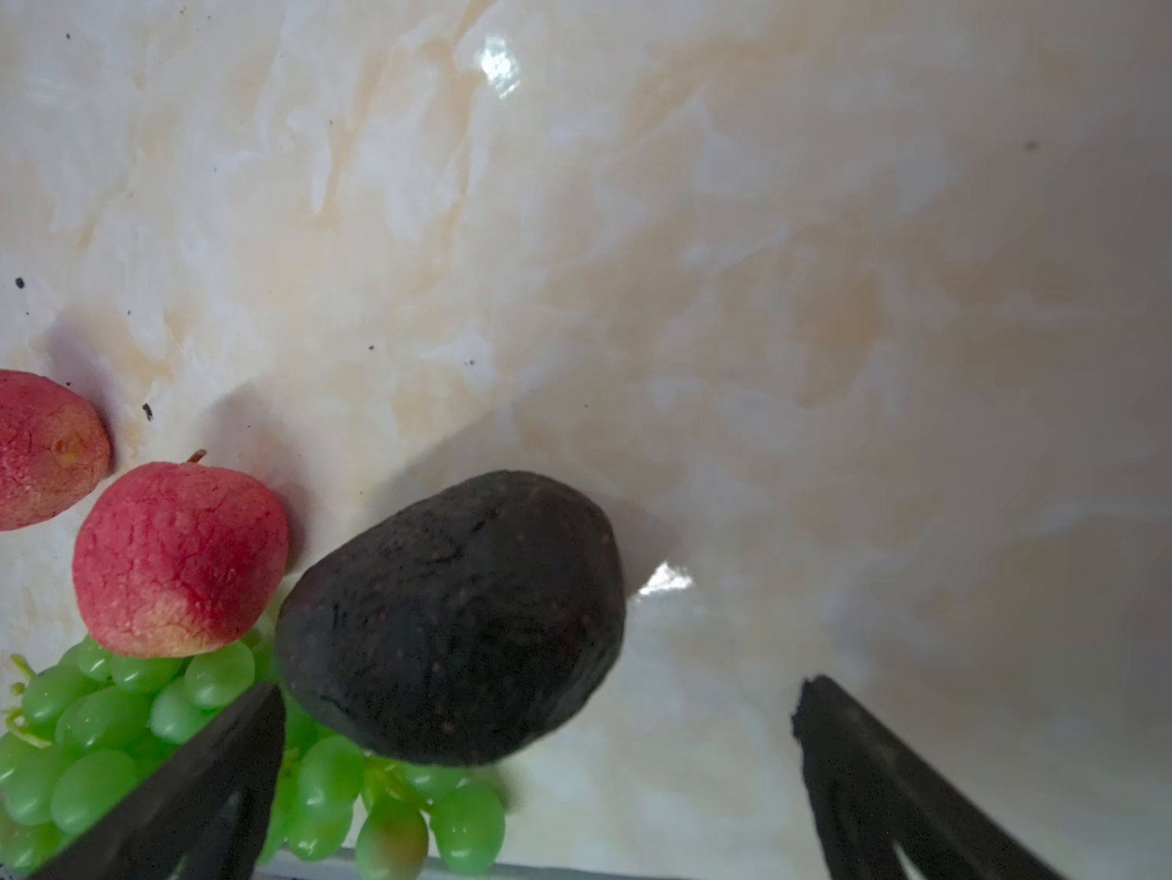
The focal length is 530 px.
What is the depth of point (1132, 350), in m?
0.08
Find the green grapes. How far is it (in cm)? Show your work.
Location: (113, 720)
Edge pixels: (57, 724), (148, 712)
Span in the image = sqrt((148 - 57)^2 + (724 - 712)^2) = 92 px
Physical span ≈ 2.9 cm
Depth = focal length * physical span / span in the image = 530 * 2.9 / 92 = 16.7 cm
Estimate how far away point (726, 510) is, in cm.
11.2
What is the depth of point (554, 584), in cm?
9.3
